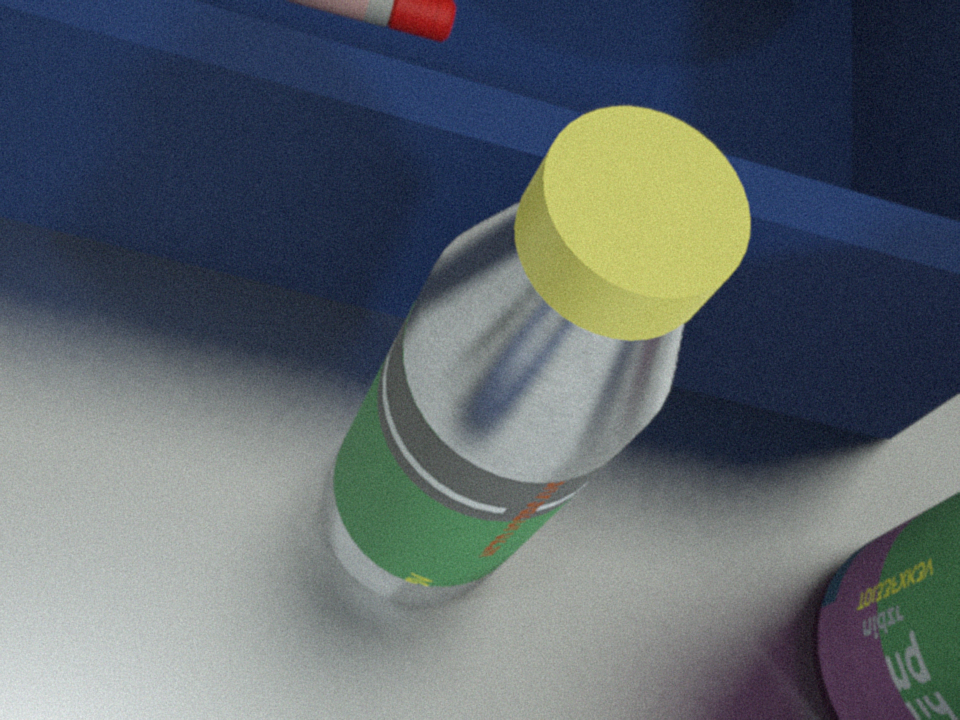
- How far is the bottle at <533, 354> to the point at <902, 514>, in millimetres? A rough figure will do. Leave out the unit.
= 173
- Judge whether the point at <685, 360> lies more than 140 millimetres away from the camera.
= Yes
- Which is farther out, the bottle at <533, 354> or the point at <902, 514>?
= point at <902, 514>
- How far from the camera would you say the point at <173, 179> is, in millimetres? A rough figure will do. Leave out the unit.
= 277
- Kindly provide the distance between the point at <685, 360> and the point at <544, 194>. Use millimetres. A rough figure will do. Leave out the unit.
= 148
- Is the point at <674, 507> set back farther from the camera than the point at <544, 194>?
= Yes
